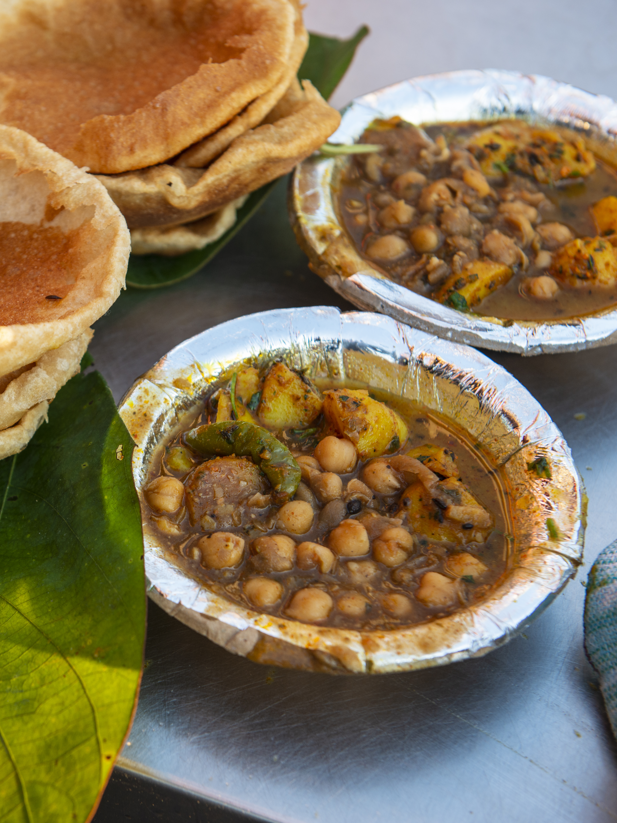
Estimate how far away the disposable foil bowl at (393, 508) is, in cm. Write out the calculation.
Edges: (135, 488), (580, 488)
True size ≈ 12.9 cm
Apparent size = 580 - 135 = 445 px
Focal length ≈ 2050 px
Depth = focal length * true size / apparent size = 2050 * 12.9 / 445 = 59.4 cm
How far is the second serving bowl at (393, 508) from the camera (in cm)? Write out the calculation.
Edges: (135, 488), (580, 488)
True size ≈ 12.9 cm
Apparent size = 580 - 135 = 445 px
Depth = focal length * true size / apparent size = 2050 * 12.9 / 445 = 59.4 cm
